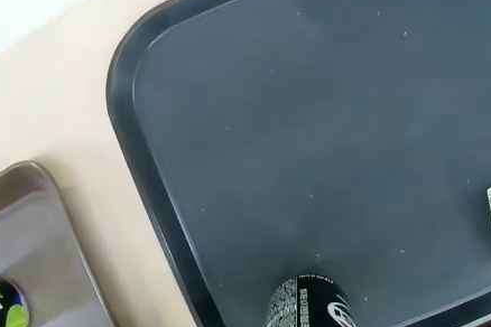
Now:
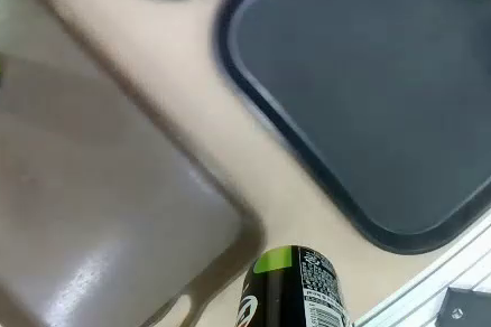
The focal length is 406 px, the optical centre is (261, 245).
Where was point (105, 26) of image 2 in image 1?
out of view
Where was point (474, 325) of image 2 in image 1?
out of view
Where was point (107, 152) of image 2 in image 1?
out of view
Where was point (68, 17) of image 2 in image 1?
[129, 318]
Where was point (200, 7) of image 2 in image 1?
out of view
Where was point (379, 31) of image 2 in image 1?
out of view
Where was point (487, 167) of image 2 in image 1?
out of view
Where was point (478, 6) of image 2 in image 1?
out of view
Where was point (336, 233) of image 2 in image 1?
out of view
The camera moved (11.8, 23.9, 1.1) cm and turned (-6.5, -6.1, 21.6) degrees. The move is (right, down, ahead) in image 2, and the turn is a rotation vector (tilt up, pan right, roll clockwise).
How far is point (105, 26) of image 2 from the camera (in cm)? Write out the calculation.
Match in image 1: out of view, so can't triangulate
Depth by eye ≈ 28.2 cm
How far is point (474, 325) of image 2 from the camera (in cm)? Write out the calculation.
Match in image 1: out of view, so can't triangulate
Depth by eye ≈ 51.0 cm
